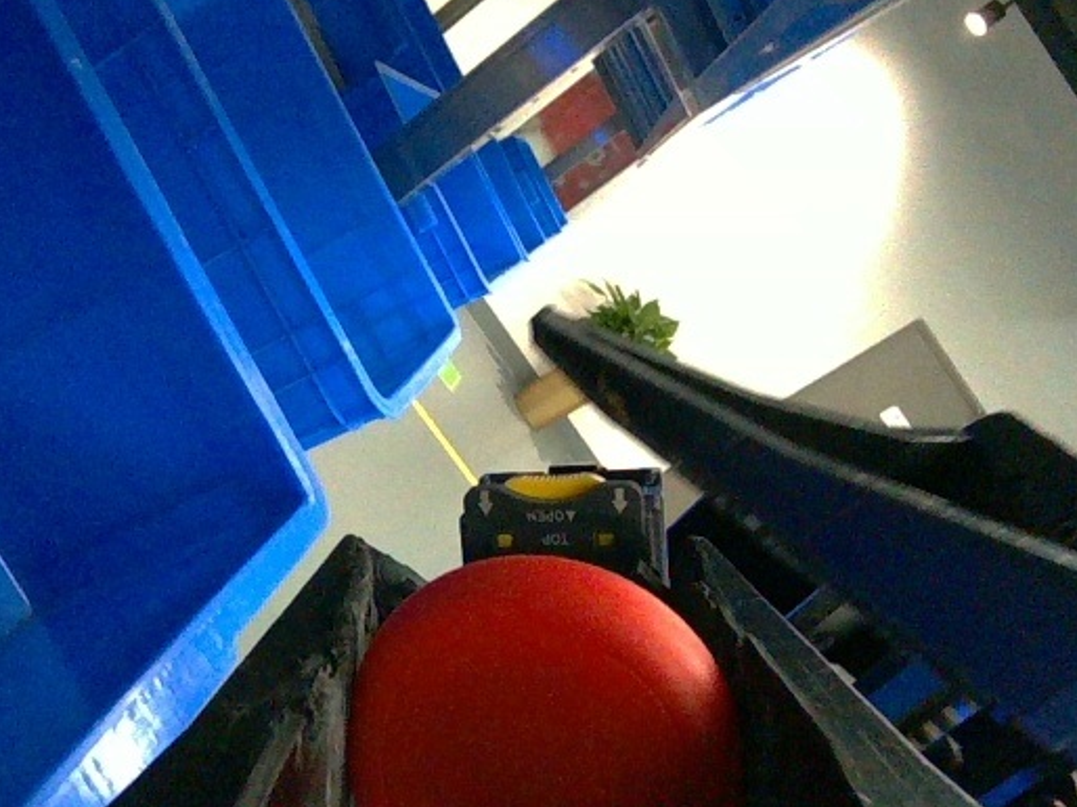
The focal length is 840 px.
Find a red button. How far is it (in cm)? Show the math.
Pixel: (539, 728)
Endpoints: (353, 714), (732, 714)
Apparent span = 732 - 353 = 379 px
Actual span ≈ 3.5 cm
Depth = focal length · actual span / apparent span = 840 · 3.5 / 379 = 7.8 cm
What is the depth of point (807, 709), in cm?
7.0
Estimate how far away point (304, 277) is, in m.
0.491
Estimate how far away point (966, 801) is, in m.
0.062
